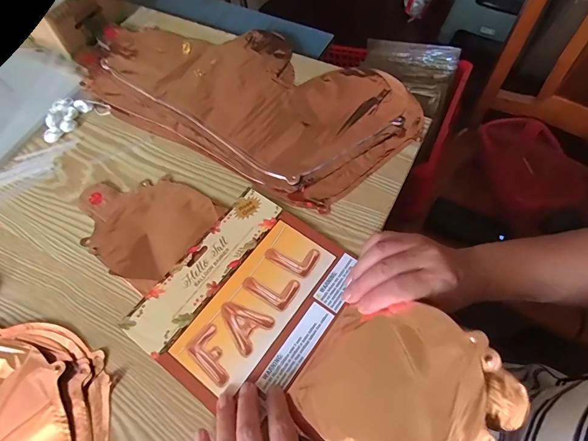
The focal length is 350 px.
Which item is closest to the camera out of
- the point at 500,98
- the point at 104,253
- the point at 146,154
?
the point at 104,253

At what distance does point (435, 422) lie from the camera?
0.235m

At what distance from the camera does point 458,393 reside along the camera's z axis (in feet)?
0.772

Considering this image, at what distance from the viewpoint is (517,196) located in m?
0.726

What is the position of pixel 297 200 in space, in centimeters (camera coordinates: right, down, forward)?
(0.4, -2.2, 39.7)

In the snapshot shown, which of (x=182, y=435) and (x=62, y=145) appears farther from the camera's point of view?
(x=62, y=145)

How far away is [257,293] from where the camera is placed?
34.7 centimetres

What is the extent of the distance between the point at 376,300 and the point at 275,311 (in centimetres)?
9.7

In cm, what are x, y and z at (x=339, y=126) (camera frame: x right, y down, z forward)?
(5.7, -11.6, 43.7)

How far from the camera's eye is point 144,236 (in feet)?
1.260

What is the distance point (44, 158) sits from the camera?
45.2cm

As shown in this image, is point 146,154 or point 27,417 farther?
point 146,154

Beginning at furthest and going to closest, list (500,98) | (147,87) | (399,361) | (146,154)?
(500,98), (147,87), (146,154), (399,361)

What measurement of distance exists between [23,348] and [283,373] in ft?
0.813

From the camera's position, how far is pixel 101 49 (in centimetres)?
53.4

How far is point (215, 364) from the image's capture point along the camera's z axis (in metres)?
0.320

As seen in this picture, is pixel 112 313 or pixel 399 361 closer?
pixel 399 361

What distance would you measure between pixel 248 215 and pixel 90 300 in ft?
0.598

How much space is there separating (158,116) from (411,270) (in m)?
0.376

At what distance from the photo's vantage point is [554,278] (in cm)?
31.8

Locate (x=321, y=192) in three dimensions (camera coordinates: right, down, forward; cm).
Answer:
(3.1, -3.2, 40.1)

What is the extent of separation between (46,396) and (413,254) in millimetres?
345

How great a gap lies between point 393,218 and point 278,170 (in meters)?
0.480
